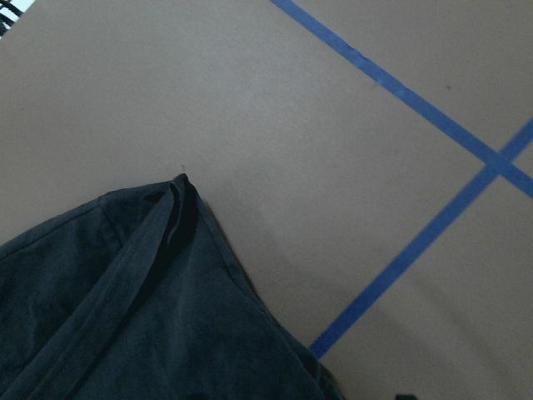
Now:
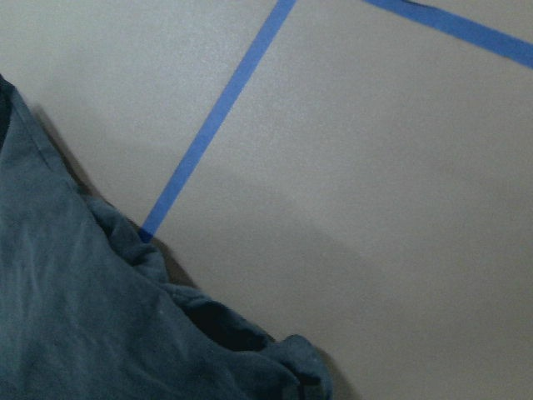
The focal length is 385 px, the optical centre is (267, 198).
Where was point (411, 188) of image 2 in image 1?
out of view
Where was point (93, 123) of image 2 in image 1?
[264, 238]
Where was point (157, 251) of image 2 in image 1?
[332, 384]
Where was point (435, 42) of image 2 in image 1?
out of view
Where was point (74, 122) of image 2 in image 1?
[243, 230]
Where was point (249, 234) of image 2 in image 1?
[414, 385]
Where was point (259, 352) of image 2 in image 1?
out of view
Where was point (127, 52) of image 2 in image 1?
[307, 181]
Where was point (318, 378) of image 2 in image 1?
out of view
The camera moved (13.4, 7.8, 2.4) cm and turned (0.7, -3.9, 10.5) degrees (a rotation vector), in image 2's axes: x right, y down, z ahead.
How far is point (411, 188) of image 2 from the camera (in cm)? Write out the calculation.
In image 1: out of view, so can't triangulate
Depth ≈ 17.8 cm
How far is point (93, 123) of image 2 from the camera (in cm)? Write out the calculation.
In image 1: (264, 238)
Lens distortion: small
Without the rotation = (264, 238) rotated by (-0.7, 3.9, -10.5) degrees = (298, 240)
Shift in x = 298 - 93 = 205 px
Pixels from centre = 298 - 267 = 31 px
Depth = (focal length × move right - pixels from centre × move ahead) / shift = (385 × 13.4 - 31 × 2.4) / 205 = (5159 - 74.4) / 205 = 5084.6 / 205 = 24.8 cm
